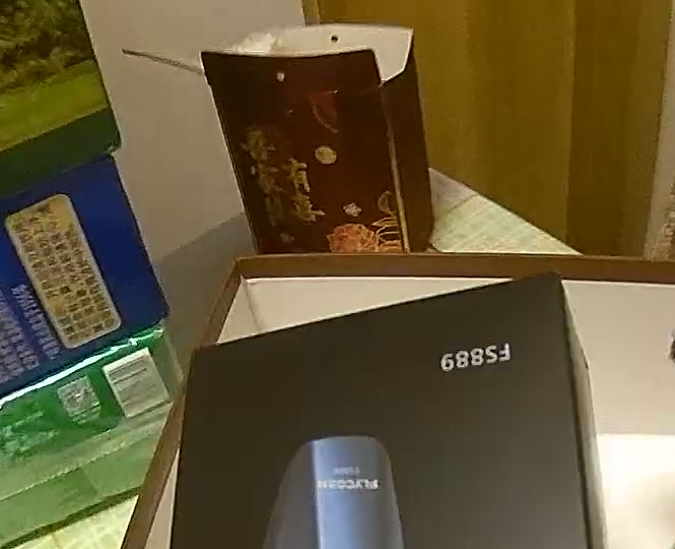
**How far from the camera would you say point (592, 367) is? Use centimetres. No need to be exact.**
I'd say 34 cm.

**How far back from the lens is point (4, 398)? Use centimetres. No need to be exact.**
About 33 cm from the camera.

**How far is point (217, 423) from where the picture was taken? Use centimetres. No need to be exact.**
14 cm or so.

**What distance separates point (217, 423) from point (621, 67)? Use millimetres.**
About 810 mm.

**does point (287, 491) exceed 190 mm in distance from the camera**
No.

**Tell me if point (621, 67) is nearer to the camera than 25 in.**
No.

